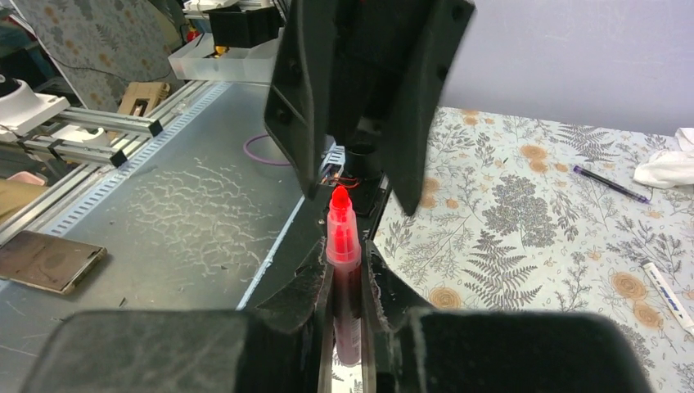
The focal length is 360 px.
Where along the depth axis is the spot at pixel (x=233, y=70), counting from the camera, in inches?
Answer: Approximately 34.6 inches
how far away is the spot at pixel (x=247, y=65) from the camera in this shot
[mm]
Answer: Approximately 861 millimeters
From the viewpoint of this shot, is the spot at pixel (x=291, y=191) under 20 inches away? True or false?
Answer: False
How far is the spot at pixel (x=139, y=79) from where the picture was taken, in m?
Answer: Approximately 2.170 meters
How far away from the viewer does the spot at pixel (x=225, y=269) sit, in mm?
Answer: Approximately 495 millimeters
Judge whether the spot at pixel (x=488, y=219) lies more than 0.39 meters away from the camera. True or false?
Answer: True
